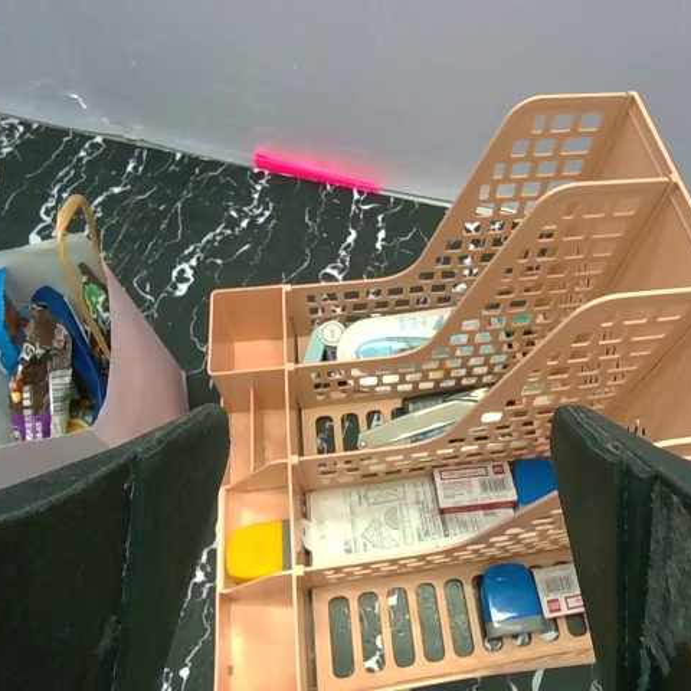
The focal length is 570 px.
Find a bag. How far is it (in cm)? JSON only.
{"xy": [147, 385], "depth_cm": 39.3}
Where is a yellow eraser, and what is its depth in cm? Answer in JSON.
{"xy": [258, 546], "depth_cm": 42.6}
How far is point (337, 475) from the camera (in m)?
0.468
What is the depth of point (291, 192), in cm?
67.8
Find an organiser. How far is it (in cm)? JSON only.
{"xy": [603, 305], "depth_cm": 29.7}
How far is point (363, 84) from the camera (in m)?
0.599
